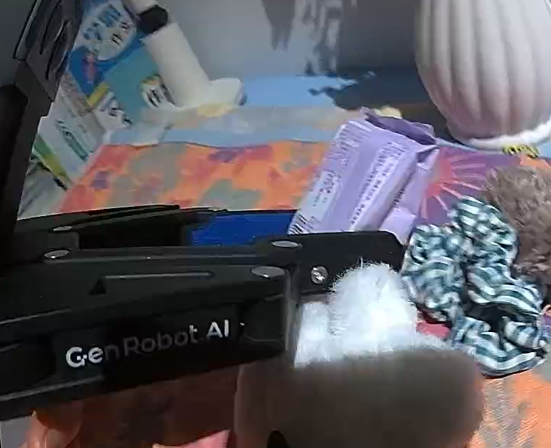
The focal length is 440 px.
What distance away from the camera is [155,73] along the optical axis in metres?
0.55

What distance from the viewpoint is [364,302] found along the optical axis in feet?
0.37

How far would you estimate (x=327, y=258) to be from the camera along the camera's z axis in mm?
126

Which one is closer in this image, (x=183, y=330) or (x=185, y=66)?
(x=183, y=330)

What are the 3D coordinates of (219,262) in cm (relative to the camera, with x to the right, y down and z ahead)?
(-1.3, 0.8, 10.0)

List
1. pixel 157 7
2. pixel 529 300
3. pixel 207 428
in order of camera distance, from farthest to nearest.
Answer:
pixel 157 7 → pixel 207 428 → pixel 529 300

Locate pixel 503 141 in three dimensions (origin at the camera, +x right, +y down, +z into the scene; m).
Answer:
(0.132, -0.055, 0.240)

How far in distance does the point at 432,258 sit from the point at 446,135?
0.462 feet

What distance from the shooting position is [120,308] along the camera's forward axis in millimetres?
73

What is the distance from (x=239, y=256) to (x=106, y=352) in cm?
4.0

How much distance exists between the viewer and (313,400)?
10.3 cm

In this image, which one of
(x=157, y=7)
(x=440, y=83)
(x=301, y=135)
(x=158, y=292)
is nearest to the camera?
(x=158, y=292)

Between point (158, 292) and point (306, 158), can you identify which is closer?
point (158, 292)

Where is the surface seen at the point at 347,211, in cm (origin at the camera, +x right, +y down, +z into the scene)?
(2.4, -0.5, 15.2)

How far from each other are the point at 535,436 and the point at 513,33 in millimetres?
193

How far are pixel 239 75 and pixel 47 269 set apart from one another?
489 mm

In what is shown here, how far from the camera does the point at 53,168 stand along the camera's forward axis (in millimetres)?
511

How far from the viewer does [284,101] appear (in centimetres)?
43.2

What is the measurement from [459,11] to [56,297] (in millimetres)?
222

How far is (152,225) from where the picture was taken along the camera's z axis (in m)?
0.16

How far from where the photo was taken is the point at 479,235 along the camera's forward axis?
15.6 cm

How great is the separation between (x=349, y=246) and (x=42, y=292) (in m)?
0.09

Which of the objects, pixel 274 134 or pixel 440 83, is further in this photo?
pixel 274 134
